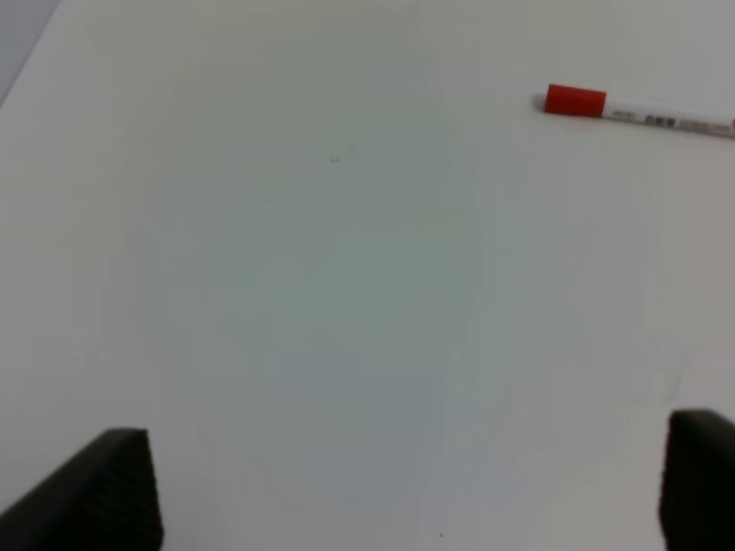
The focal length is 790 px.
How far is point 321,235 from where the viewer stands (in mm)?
463

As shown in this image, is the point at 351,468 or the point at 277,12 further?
the point at 277,12

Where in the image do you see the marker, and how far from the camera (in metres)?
(654, 113), 0.497 metres

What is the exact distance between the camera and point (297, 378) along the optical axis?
1.331ft

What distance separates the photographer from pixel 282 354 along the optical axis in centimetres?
41.5

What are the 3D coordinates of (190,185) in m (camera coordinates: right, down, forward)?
(-0.109, -0.056, 0.488)

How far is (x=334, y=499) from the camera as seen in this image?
36.7 centimetres

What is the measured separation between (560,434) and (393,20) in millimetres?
337

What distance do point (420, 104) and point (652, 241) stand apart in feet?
0.572

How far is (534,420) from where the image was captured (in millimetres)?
392

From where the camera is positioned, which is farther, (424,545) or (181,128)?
(181,128)

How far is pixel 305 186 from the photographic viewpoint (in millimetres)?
486

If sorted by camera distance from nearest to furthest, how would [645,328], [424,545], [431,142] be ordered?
[424,545] → [645,328] → [431,142]

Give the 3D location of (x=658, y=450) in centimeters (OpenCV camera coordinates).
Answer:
(14.0, 8.4, 38.3)

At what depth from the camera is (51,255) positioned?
0.454 meters

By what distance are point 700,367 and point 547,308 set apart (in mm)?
82

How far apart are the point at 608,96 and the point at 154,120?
0.295 metres

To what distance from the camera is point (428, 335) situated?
0.421m
